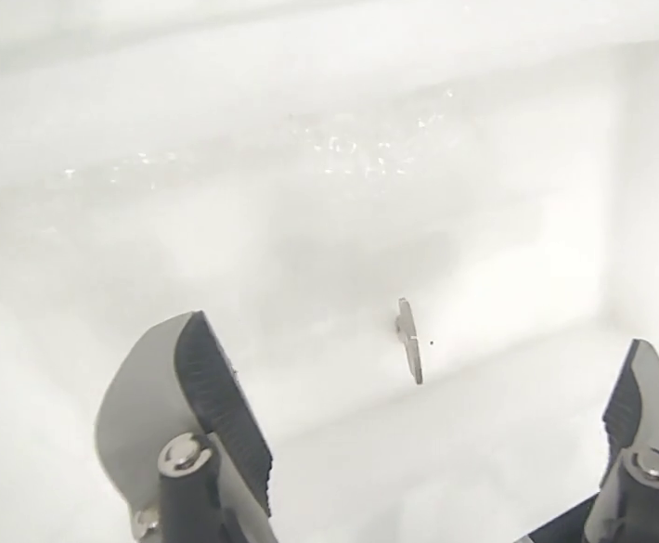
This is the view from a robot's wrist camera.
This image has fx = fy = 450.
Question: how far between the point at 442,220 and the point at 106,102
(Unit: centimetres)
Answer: 11 centimetres

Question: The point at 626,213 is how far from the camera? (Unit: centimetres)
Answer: 19 centimetres

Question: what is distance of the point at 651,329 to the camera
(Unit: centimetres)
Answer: 23 centimetres

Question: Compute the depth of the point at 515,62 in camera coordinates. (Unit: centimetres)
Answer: 16 centimetres

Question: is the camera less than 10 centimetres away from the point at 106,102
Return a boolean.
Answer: false

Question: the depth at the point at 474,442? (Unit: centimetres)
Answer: 23 centimetres

